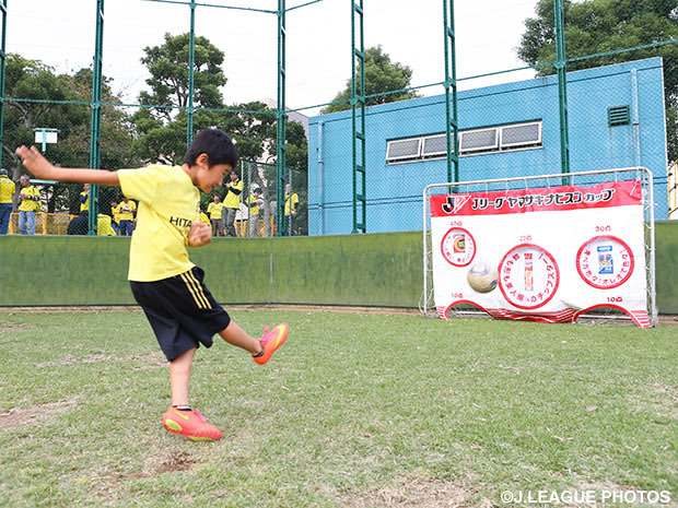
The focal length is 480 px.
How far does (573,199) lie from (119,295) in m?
7.71

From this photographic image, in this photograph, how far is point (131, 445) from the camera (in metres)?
2.15

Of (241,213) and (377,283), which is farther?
(241,213)

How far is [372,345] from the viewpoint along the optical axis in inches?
184

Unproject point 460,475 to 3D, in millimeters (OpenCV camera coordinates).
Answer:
(456, 830, 1789)

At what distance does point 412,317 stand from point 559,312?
6.72ft

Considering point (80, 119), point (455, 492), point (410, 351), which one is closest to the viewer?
point (455, 492)

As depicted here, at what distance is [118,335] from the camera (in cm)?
539

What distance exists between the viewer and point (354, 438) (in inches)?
85.8

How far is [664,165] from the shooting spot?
1078cm

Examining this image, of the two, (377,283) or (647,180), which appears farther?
(377,283)

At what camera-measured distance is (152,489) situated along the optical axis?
5.61ft

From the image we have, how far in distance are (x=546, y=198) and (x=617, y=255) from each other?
1.18 meters

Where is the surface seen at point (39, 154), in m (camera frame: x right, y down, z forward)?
(-1.34, -0.45, 2.14)

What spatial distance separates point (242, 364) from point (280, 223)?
6.32m

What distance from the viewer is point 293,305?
9188 mm

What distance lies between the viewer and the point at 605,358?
12.7 feet

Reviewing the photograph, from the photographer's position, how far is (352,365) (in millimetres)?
3738

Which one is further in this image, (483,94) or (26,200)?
(483,94)

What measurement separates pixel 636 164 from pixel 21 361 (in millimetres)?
12521

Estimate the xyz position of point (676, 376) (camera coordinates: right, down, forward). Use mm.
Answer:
(2283, 829, 3236)

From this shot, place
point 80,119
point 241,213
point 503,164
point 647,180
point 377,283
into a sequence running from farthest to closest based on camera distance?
point 80,119
point 503,164
point 241,213
point 377,283
point 647,180

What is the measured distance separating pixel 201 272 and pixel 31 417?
3.89 feet
